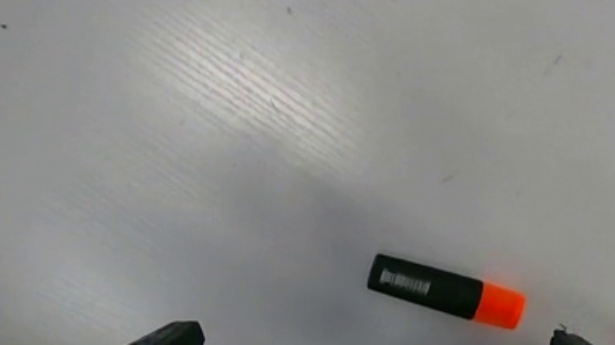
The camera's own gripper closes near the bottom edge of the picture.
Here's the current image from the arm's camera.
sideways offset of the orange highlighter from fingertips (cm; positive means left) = -3.7
